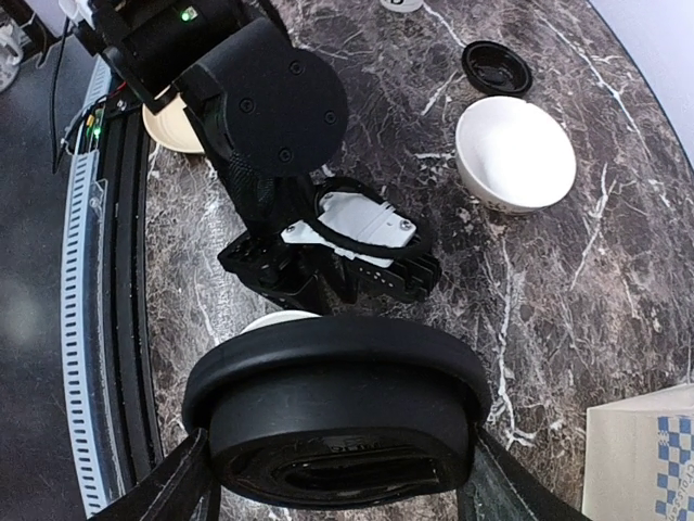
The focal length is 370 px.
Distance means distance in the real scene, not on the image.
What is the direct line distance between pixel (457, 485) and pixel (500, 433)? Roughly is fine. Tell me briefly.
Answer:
Straight line: 251 mm.
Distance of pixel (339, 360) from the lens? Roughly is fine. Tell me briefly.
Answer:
72 mm from the camera.
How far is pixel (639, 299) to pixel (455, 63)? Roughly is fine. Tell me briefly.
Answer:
Around 346 mm, point to point.
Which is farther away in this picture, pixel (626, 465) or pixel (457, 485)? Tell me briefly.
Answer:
Farther: pixel (626, 465)
